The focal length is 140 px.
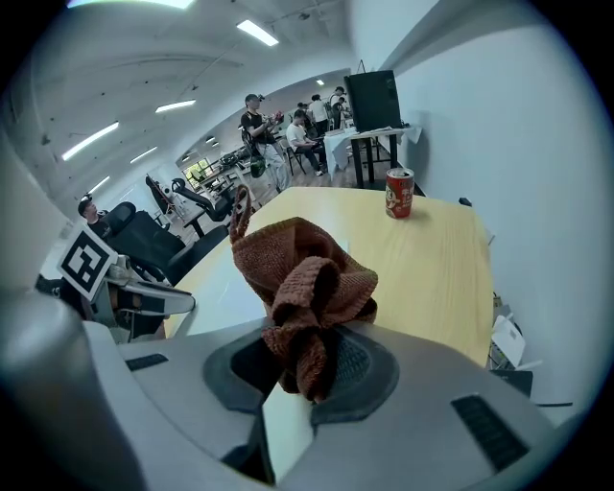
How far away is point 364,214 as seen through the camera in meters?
0.305

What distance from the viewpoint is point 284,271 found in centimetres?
9.7

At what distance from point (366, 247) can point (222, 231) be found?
1.198 meters

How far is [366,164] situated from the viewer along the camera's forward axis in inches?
90.36

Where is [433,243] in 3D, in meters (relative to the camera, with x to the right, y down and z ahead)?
(0.214, 0.002, 0.198)

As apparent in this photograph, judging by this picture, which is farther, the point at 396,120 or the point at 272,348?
the point at 396,120

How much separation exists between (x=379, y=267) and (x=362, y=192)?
245mm

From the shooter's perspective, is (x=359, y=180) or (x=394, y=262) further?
(x=359, y=180)

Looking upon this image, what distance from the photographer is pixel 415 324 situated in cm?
13.2

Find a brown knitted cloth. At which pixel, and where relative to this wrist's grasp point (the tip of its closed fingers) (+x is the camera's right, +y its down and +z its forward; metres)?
[301, 278], offset (0.005, -0.032, -0.026)

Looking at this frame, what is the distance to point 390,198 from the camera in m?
0.246

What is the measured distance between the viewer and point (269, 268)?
9.4cm

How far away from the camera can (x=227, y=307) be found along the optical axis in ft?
0.563

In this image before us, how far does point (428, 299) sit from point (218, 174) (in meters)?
3.151

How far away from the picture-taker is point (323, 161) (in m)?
2.792

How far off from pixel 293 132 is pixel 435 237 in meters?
3.137

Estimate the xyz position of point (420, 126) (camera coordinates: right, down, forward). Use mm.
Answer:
(1016, -1028, 867)

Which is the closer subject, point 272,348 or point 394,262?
point 272,348
